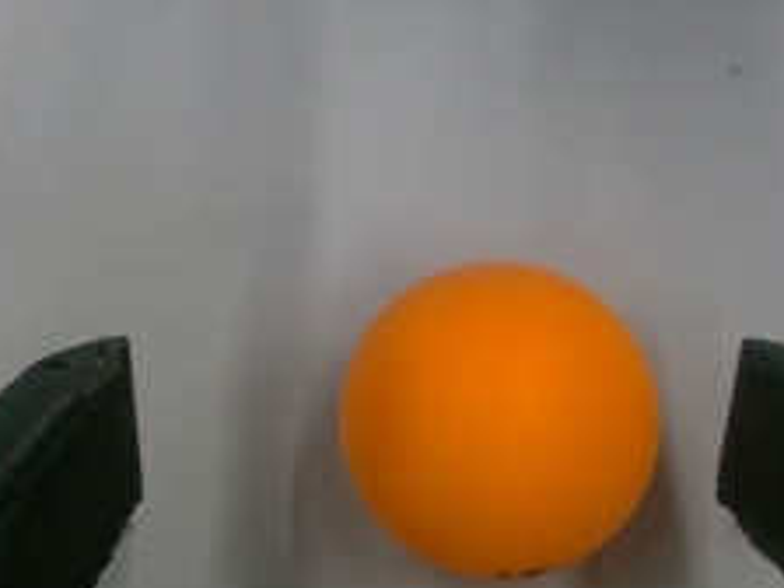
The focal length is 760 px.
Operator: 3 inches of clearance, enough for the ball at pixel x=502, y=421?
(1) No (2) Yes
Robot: 2
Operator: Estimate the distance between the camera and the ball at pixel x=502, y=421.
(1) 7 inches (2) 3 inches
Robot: 2
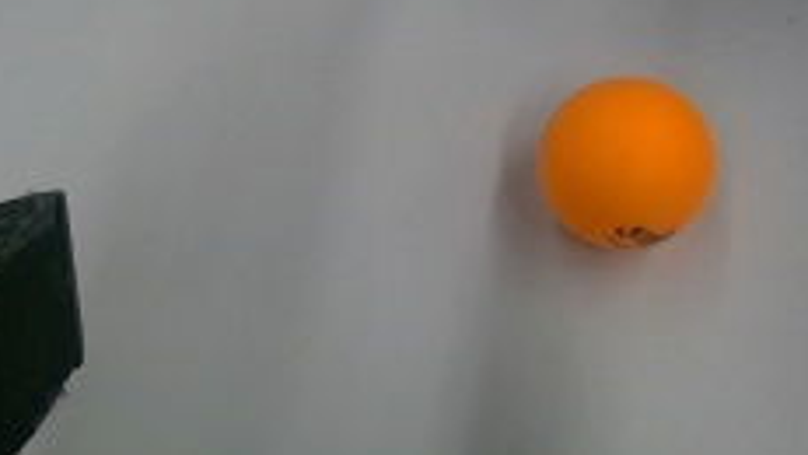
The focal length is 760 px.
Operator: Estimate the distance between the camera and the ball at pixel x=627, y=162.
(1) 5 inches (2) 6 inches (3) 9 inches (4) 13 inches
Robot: 2
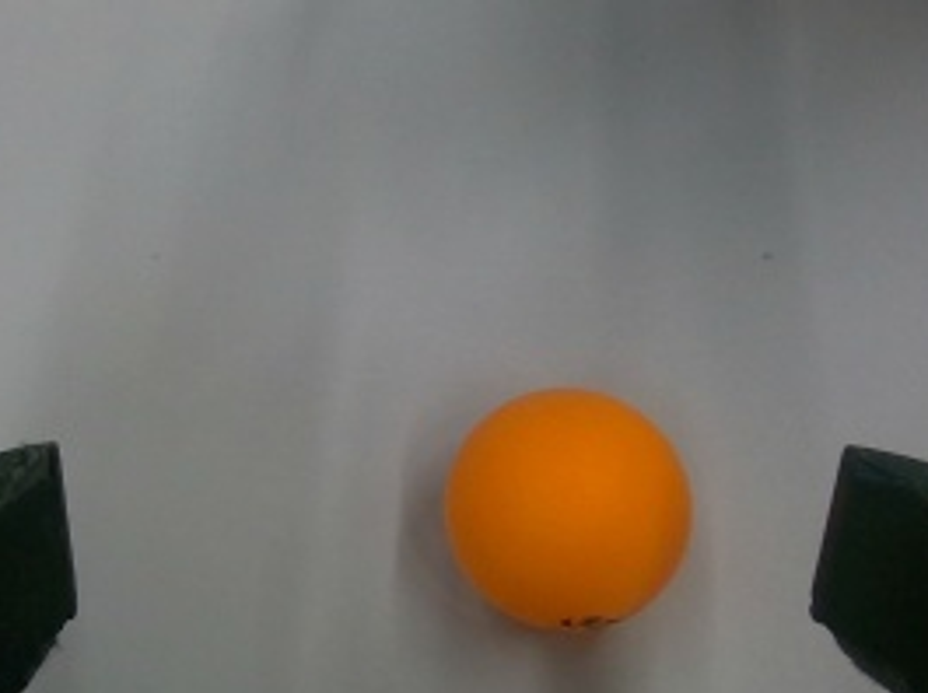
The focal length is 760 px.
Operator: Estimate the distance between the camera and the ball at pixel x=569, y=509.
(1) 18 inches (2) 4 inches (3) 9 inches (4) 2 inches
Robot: 2
